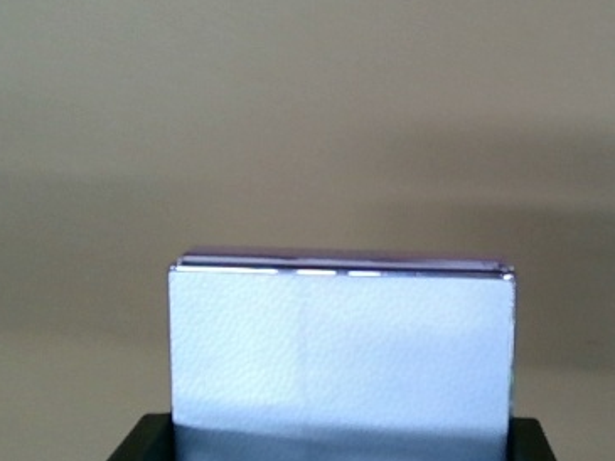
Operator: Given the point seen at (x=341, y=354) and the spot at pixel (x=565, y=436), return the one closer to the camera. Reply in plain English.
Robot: In the depth comparison of the point seen at (x=341, y=354) and the spot at pixel (x=565, y=436), the closer one is the point seen at (x=341, y=354).
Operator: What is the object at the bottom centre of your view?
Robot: It is a pale blue-white rectangular object with a textured face and a shiny metallic edge, possibly a card case.
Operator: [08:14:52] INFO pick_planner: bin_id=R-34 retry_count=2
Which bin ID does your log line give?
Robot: R-34
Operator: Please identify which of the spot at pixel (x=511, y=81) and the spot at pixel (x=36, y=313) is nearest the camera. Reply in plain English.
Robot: When the spot at pixel (x=511, y=81) and the spot at pixel (x=36, y=313) are compared by distance to the camera, the closer is the spot at pixel (x=511, y=81).
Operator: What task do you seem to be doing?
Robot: Holding a flat rectangular case
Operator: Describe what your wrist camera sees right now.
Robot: A flat, pale blue-white rectangular object with a pebbled, leather-like texture and a shiny metallic top edge is at the bottom centre of the view. Dark gripper parts show on either side of it. The background is a plain beige surface with soft, blurry shadows.
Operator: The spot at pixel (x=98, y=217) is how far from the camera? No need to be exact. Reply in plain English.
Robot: In camera coordinates, the spot at pixel (x=98, y=217) has a depth of 15in.
